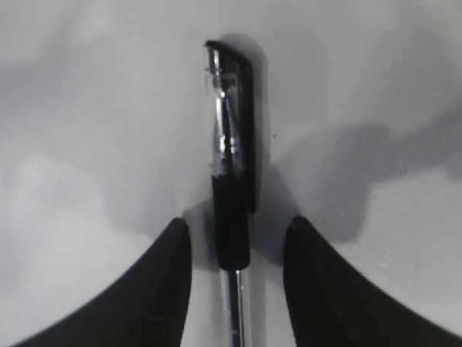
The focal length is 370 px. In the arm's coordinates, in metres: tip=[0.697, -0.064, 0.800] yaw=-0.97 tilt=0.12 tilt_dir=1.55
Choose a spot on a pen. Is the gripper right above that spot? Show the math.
Pen: pixel (232, 211)
Going straight down, the gripper lands at: (235, 227)
Gap right in the image ≈ 0.000 m
Gap up in the image ≈ 0.010 m
Image right, in the arm's axes = (cos(yaw), sin(yaw)) = (cos(-0.97), sin(-0.97)) = (0.565, -0.825)
Image up, in the arm's axes = (-sin(yaw), cos(yaw)) = (0.825, 0.565)
Move = gap right * image right + gap up * image up = 0.000 * (0.565, -0.825) + 0.010 * (0.825, 0.565) = (0.008, 0.006) m
Goal = tip + move = (0.697, -0.064) + (0.008, 0.006) = (0.705, -0.058) m
Distance to move = sqrt(0.008^2 + 0.006^2) = 0.010 m
Lined up (within 0.02 m)? 0.010 < 0.02, so yes
